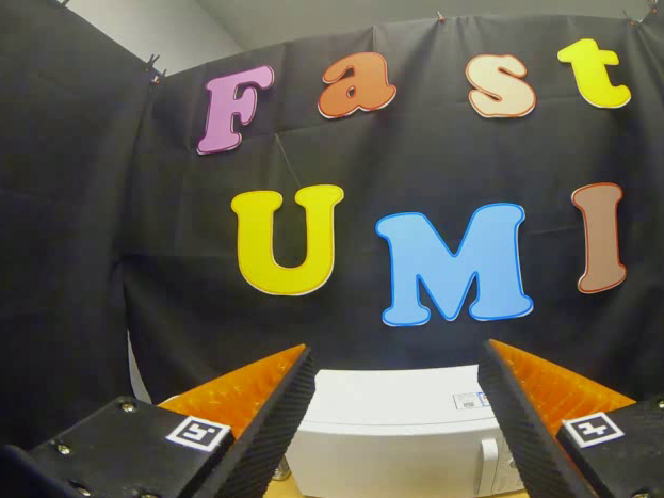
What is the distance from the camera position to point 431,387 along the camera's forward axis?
1.939 ft

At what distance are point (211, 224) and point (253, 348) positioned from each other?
1.278 feet

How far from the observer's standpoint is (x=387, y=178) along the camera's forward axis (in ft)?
2.605

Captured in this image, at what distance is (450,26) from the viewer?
811mm

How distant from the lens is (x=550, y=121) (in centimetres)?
68.7

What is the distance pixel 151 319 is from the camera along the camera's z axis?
0.958 m

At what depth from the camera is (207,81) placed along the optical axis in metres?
1.028

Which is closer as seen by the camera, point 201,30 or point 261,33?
point 201,30

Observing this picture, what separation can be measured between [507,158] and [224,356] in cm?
93.2

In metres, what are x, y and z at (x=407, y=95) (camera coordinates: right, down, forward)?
(0.185, -0.456, 0.809)

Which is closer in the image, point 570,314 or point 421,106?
point 570,314

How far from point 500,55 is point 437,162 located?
0.439 m

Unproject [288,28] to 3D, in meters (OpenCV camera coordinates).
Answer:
(-0.415, -1.835, 2.094)

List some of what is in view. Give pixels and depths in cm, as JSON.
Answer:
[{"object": "white handle", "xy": [489, 465], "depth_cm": 36.7}, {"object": "white microwave", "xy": [399, 436], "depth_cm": 42.3}]

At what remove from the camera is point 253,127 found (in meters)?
0.940

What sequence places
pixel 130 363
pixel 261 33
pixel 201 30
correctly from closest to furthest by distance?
pixel 130 363 → pixel 201 30 → pixel 261 33

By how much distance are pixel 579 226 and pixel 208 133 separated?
3.491 feet

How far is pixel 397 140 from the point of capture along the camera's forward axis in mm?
800
